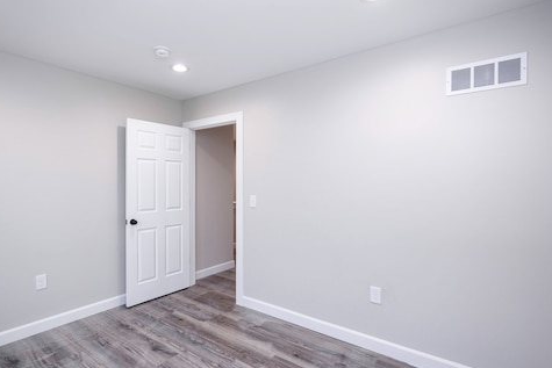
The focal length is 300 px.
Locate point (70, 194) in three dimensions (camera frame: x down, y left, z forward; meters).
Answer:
(0.10, 1.99, 2.67)

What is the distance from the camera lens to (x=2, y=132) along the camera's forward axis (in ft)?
7.36

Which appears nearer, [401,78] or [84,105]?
[401,78]

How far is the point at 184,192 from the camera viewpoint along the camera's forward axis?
142 inches

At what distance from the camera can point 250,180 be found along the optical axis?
3.20m

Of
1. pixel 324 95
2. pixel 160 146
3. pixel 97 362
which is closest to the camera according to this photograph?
pixel 97 362

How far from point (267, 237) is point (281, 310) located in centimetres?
73

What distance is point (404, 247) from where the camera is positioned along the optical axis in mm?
2348

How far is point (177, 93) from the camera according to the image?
11.5 ft

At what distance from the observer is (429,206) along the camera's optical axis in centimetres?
225

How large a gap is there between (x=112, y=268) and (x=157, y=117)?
1.81m

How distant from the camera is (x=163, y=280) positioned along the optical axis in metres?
3.34

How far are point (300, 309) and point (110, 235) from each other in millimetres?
2103

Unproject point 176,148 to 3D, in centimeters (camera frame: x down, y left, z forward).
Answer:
(-43, 123, 351)

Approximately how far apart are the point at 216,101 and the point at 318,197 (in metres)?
1.70

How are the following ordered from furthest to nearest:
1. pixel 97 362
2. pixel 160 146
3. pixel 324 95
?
pixel 160 146
pixel 324 95
pixel 97 362

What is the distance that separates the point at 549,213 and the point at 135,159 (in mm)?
3334

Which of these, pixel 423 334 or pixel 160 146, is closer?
pixel 423 334

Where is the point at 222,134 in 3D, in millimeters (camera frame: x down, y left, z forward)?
(-737, 816, 4364)

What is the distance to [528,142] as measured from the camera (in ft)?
6.45

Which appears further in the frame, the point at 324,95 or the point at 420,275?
the point at 324,95

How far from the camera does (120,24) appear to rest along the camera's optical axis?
1967 millimetres

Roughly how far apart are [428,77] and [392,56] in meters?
0.32
